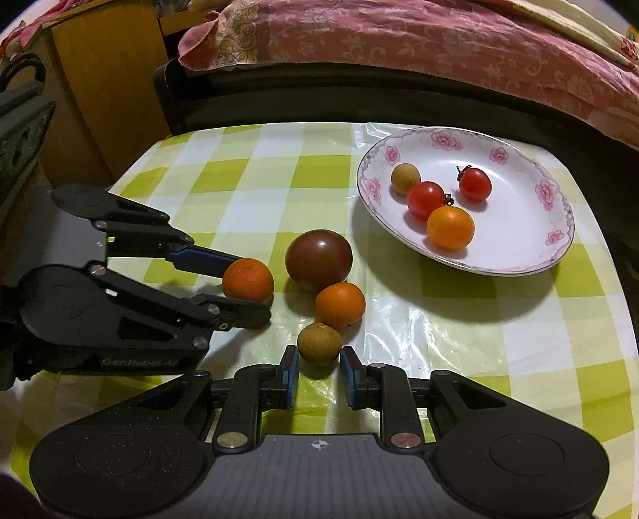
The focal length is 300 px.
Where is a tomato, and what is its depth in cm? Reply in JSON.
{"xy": [475, 186], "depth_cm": 20.9}
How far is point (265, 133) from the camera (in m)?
0.32
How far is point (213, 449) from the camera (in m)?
0.05
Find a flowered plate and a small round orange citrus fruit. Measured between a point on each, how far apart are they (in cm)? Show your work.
Flowered plate: pixel (524, 226), depth ≈ 20.0 cm
Small round orange citrus fruit: pixel (247, 280), depth ≈ 17.6 cm
Difference across the image ≈ 21.7 cm
Depth difference = 20.0 - 17.6 = 2.4 cm
Straight-line distance = sqrt(difference across the image^2 + depth difference^2) = sqrt(21.7^2 + 2.4^2) = 21.8 cm
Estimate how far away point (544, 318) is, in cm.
16.3
